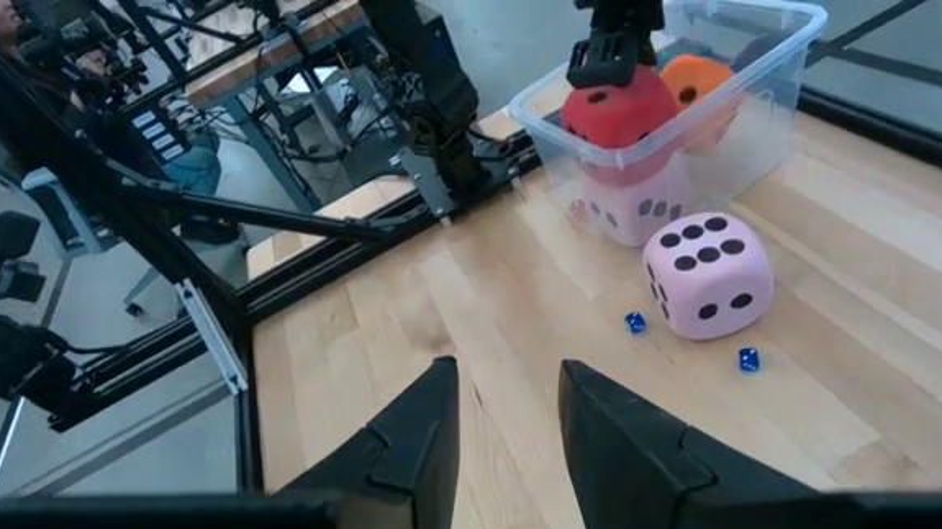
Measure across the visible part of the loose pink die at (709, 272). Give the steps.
Physical size ≈ 10.6 cm
Edges: (681, 217), (738, 330)
Size in the image = √((738 - 681)² + (330 - 217)²) = 127 px
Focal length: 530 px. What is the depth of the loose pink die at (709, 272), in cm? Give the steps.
Depth = focal length · physical size / size in the image = 530 · 10.6 / 127 = 44.2 cm
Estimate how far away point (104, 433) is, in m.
2.009
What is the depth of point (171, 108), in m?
1.754
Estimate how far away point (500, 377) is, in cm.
51.3
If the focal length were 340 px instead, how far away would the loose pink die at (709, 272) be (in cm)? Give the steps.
Depth = focal length · physical size / size in the image = 340 · 10.6 / 127 = 28.4 cm
